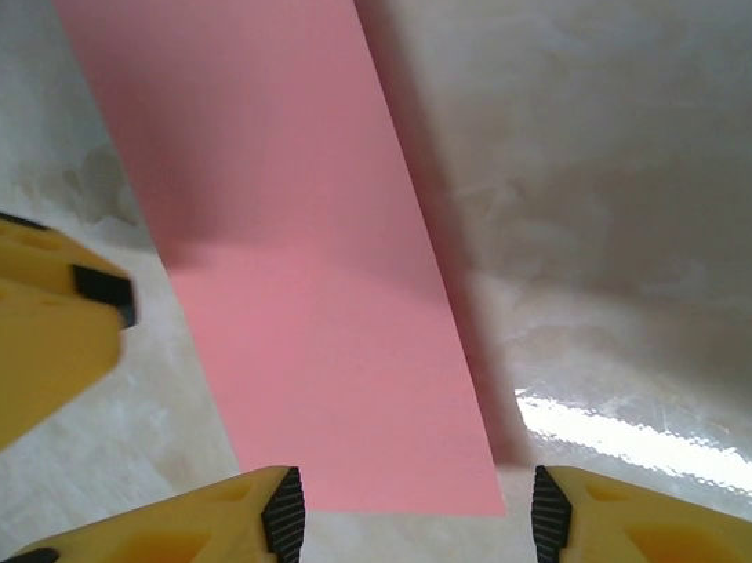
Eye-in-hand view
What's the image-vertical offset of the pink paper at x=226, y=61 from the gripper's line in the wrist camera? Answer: You need 6.4 cm up.
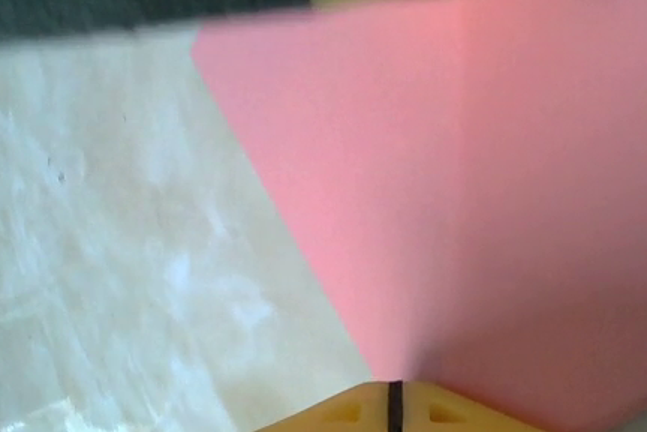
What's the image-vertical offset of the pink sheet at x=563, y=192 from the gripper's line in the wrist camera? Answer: You need 4.0 cm up.
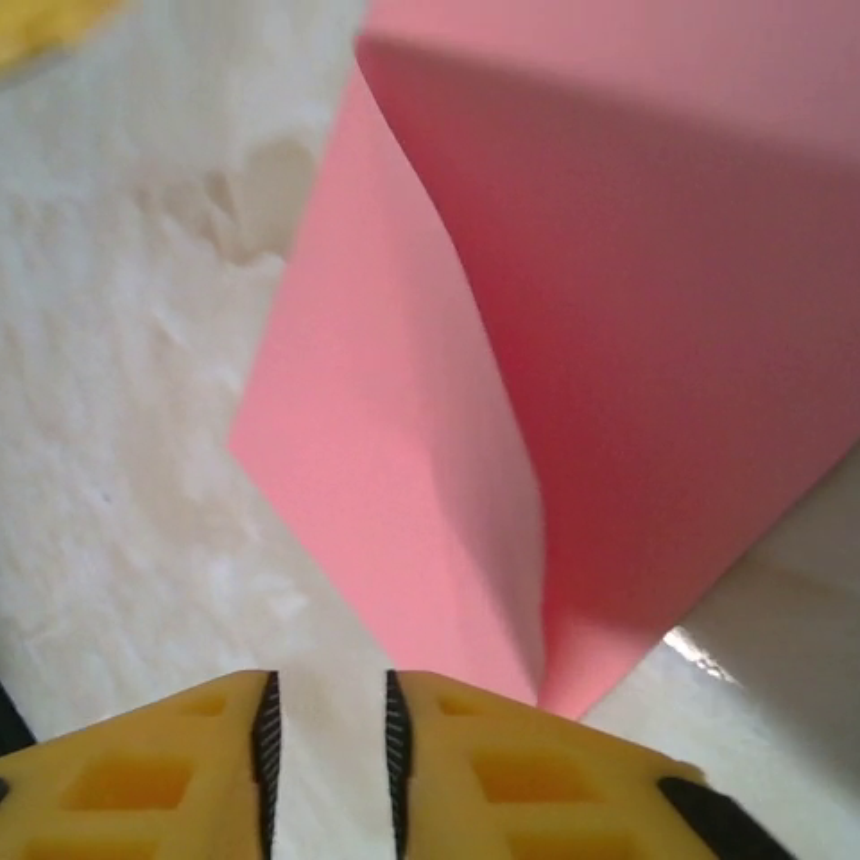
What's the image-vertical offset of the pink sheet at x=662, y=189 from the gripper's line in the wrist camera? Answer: You need 6.2 cm up.
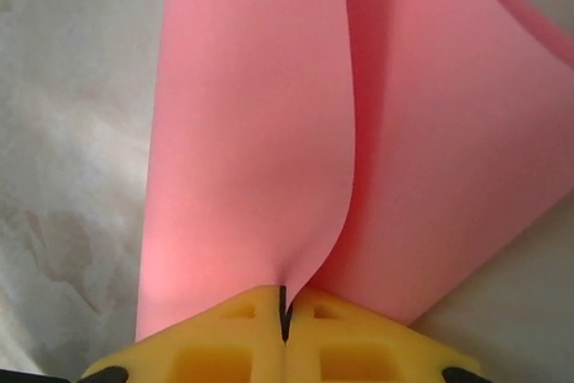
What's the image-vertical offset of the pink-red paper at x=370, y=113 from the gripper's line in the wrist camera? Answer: You need 4.2 cm up.
